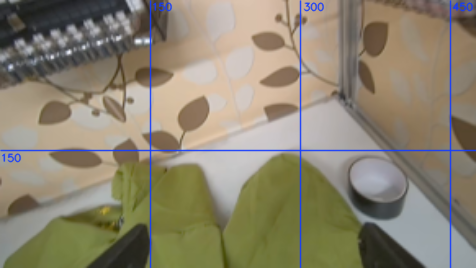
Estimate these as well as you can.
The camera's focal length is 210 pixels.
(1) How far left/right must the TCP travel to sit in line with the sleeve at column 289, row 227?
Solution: right: 2.3 inches
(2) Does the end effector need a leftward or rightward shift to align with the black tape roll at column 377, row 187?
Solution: right
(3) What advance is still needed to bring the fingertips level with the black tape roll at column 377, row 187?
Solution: 8.1 inches
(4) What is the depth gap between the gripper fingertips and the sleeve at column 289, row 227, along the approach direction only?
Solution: 6.6 inches
